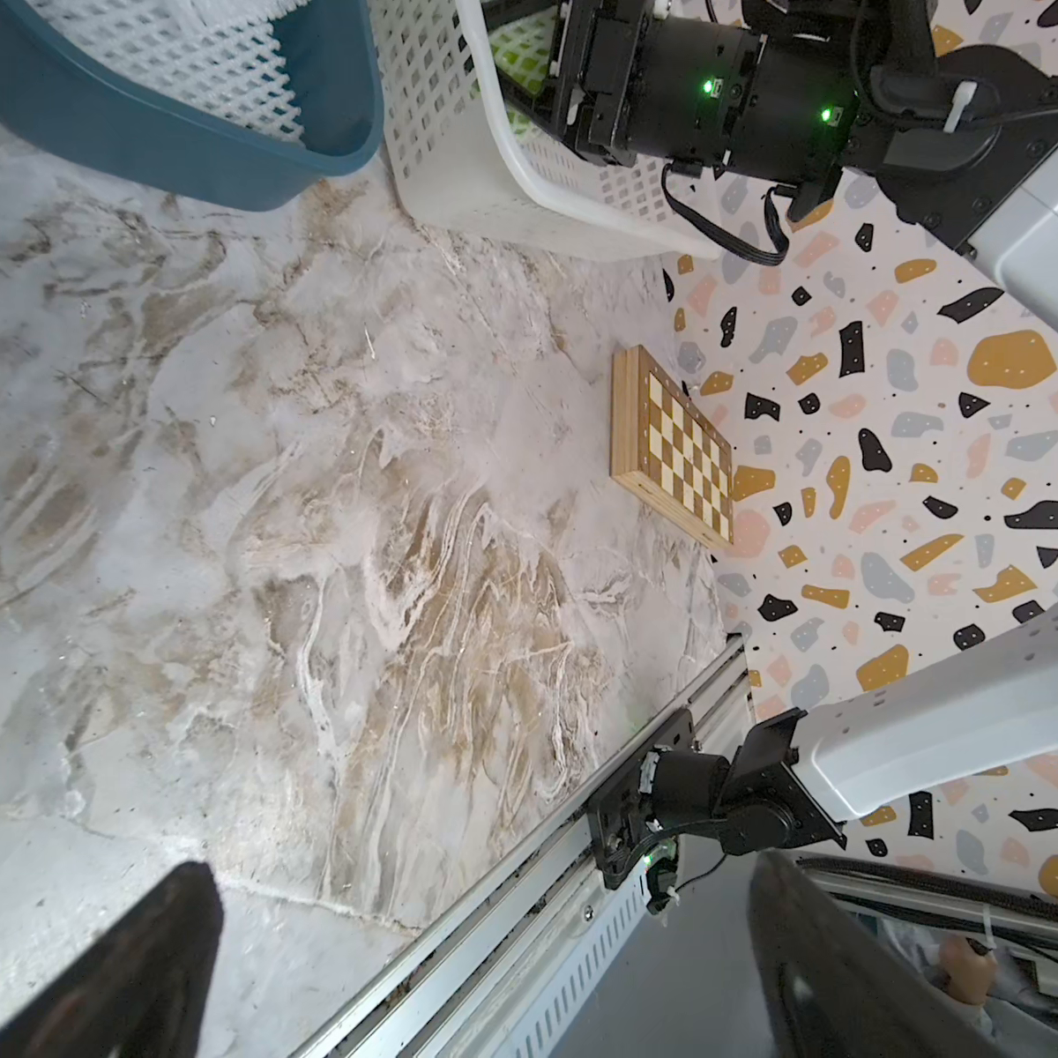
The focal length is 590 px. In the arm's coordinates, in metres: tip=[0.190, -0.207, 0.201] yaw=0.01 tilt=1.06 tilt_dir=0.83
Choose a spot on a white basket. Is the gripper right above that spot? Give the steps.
White basket: pixel (480, 182)
Where the gripper would land: (81, 784)
Error right in the image ≈ 0.122 m
Error up in the image ≈ 0.275 m
Image right, in the arm's axes = (cos(yaw), sin(yaw)) = (cos(0.01), sin(0.01)) = (1.000, 0.010)
Image up, in the arm's axes = (-sin(yaw), cos(yaw)) = (-0.010, 1.000)
Move = error right × image right + error up × image up = 0.122 × (1.000, 0.010) + 0.275 × (-0.010, 1.000) = (0.119, 0.276) m
Target = tip + move = (0.190, -0.207) + (0.119, 0.276) = (0.309, 0.069) m
Length of the move = √(0.119² + 0.276²) = 0.301 m
Lined up (within 0.02 m)? 0.301 ≥ 0.02, so no
